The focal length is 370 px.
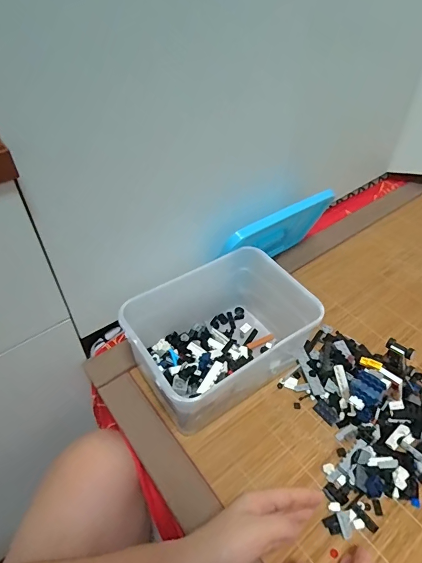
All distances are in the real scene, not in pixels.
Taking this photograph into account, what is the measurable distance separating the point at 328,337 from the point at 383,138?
1.447ft

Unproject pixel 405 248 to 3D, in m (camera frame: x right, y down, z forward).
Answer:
(0.372, -0.063, 0.714)

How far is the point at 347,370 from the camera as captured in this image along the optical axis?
498 millimetres

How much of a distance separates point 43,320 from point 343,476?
0.39 m

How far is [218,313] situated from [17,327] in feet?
0.92

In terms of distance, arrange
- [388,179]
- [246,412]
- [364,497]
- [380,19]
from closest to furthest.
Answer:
[364,497] → [246,412] → [380,19] → [388,179]

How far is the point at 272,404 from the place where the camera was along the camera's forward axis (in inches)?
19.37

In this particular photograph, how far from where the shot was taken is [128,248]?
0.48 metres

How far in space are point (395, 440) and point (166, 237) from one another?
1.250ft

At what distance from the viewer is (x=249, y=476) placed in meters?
0.43

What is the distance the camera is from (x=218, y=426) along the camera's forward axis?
46.7cm

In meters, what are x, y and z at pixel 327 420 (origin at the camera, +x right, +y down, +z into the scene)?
(0.148, 0.177, 0.477)

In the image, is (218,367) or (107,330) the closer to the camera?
(218,367)

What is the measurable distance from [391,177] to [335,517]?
0.77 m

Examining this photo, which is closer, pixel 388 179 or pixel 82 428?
pixel 82 428

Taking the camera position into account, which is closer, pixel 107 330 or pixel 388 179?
pixel 107 330

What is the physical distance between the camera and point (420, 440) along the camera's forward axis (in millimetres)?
451

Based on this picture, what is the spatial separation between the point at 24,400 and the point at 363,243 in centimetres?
63.0

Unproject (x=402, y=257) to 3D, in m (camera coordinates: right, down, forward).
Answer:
(0.356, -0.046, 0.696)

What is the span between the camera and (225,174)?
20.64 inches

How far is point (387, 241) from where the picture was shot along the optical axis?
72.7cm

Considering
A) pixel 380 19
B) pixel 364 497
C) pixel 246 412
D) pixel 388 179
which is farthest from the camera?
pixel 388 179

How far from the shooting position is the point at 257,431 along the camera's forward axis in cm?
46.5
